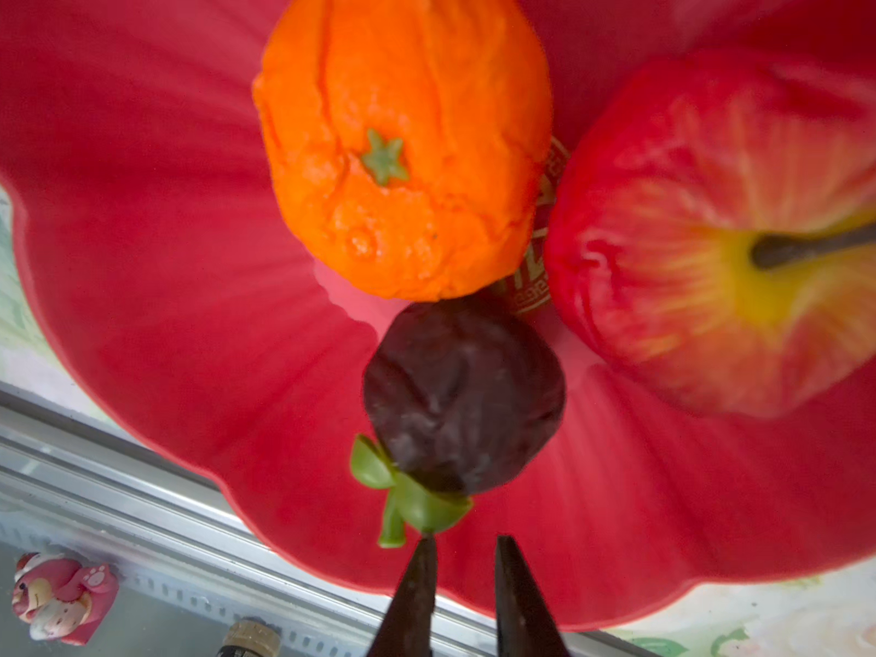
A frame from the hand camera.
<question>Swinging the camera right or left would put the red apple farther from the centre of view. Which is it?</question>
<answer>left</answer>
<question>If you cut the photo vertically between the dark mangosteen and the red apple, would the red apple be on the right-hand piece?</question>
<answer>yes</answer>
